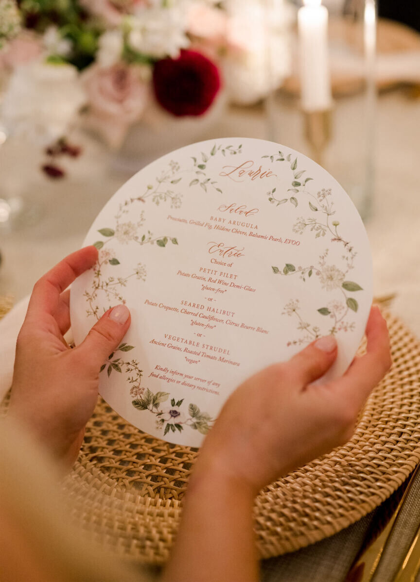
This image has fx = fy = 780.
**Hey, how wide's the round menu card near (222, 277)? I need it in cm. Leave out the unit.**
21.1

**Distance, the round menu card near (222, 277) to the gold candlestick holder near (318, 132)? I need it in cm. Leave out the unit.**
42.5

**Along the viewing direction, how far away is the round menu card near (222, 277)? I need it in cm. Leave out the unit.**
52.3

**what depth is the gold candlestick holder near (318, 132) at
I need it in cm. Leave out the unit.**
89.3

